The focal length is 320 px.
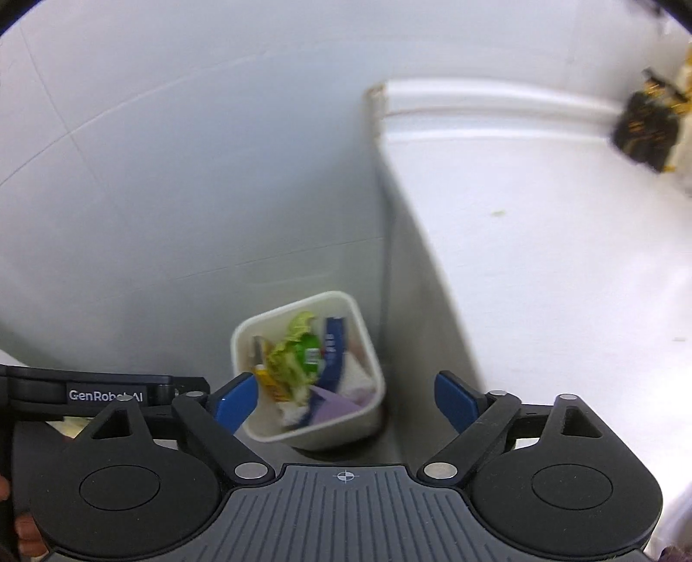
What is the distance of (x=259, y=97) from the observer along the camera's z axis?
283 millimetres

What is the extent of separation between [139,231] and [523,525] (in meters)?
0.50

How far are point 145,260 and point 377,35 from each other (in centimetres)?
45.0

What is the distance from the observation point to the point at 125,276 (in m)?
0.46

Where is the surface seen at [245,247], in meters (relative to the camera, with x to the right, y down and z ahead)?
(-0.154, -0.078, 0.466)

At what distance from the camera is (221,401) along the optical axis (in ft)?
0.32

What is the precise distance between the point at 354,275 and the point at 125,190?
1.298 ft

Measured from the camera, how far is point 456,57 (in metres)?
0.27

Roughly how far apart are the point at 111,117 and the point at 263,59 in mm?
180

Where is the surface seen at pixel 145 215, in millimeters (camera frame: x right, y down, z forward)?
(-277, -115, 370)

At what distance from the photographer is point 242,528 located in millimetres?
41

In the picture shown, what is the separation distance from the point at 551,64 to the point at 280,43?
1.060 feet

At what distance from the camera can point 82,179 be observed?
29.1 centimetres

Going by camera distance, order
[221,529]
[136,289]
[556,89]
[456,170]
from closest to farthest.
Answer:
[221,529]
[456,170]
[556,89]
[136,289]

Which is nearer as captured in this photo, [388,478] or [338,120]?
[388,478]

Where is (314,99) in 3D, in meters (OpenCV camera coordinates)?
(-0.035, -0.212, 0.296)

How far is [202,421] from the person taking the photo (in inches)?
2.92

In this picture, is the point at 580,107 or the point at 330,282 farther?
the point at 330,282

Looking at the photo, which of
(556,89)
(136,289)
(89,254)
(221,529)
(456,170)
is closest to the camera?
(221,529)

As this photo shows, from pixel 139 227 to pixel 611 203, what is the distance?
0.58m

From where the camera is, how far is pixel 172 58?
0.22 metres

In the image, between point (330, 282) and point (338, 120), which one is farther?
point (330, 282)

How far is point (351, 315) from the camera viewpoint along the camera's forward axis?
1.850 feet
